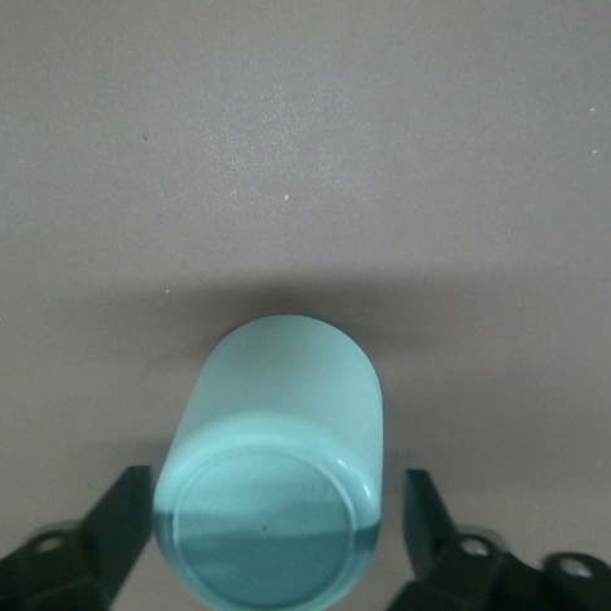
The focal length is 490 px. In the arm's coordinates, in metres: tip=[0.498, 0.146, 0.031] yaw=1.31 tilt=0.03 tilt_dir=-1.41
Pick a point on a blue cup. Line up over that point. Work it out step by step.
Blue cup: at (267, 497)
Where the gripper would land: (282, 486)
Gap right in the picture ~ 0.000 m
Gap up in the picture ~ 0.022 m (as if seen from straight overhead; perspective puts the point's pixel below the landing spot)
Picture right, in the arm's axes = (cos(yaw), sin(yaw)) = (cos(1.31), sin(1.31)) = (0.258, 0.966)
Picture up, in the arm's axes = (-sin(yaw), cos(yaw)) = (-0.966, 0.258)
Move = gap right * picture right + gap up * picture up = 0.000 * (0.258, 0.966) + 0.022 * (-0.966, 0.258) = (-0.021, 0.006) m
Goal = tip + move = (0.498, 0.146) + (-0.021, 0.006) = (0.477, 0.152) m
Distance to move = sqrt((-0.021)**2 + 0.006**2) = 0.022 m
Lined up to begin with (within 0.02 m)? 0.022 >= 0.02, so no
